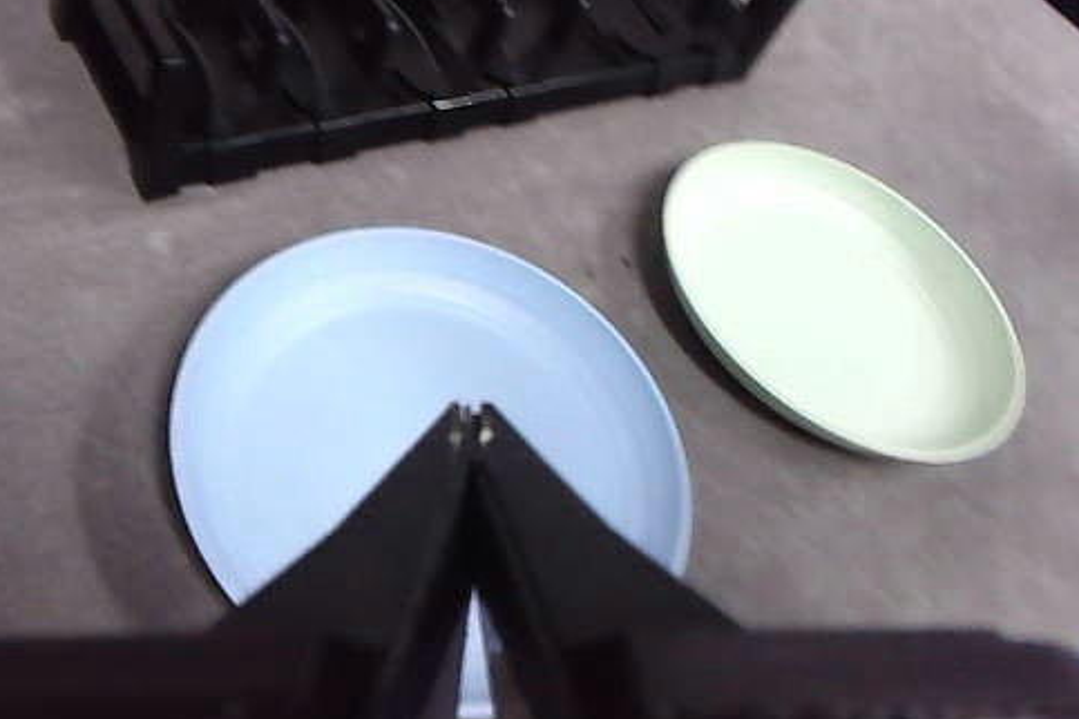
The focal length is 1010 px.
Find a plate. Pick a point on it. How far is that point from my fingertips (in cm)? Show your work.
Where the fingertips would meet: pixel (469, 438), depth ≈ 13.3 cm
Plate: pixel (336, 349), depth ≈ 41.1 cm
Forward = object depth - fingertip depth = 41.1 - 13.3 = 27.8 cm
Right of the fingertips ≈ -5.4 cm
Down from the fingertips ≈ 2.0 cm
Straight-line distance = √(forward² + right² + down²) = √(27.8² + (-5.4)² + 2.0²) = 28.4 cm
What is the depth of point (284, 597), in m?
0.084
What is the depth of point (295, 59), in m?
0.482
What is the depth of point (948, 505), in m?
0.470
